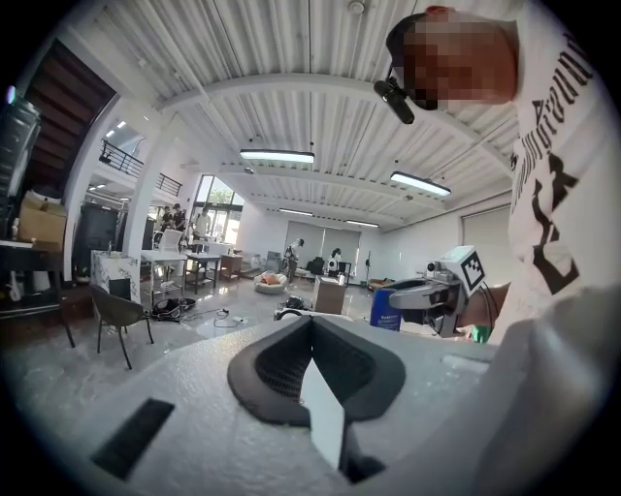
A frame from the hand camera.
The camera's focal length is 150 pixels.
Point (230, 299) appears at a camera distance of 2.7 metres.
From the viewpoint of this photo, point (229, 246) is 4.3 metres away.
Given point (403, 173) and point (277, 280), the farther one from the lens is point (277, 280).
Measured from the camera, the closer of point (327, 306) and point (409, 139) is point (409, 139).
